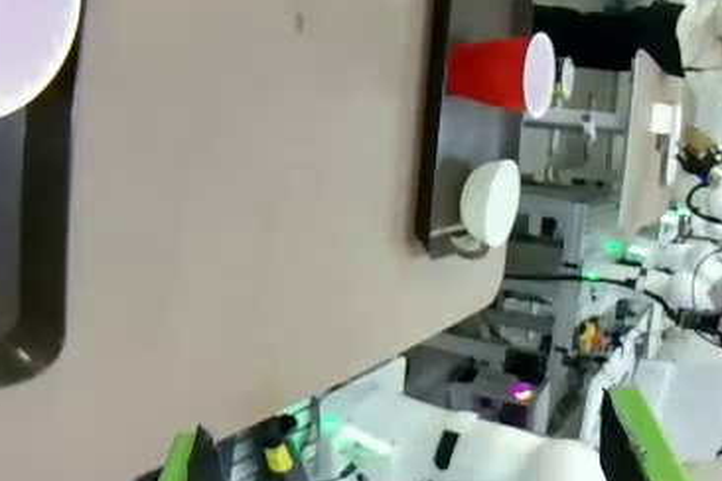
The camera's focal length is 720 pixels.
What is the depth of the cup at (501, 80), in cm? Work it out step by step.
Real size ~ 8.1 cm
Endpoints: (501, 40), (501, 107)
Size in the image = 107 - 40 = 67 px
Distance from the camera = focal length * real size / size in the image = 720 * 8.1 / 67 = 87.0 cm
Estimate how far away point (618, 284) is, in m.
2.649
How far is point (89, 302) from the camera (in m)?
0.435
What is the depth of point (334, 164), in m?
0.670
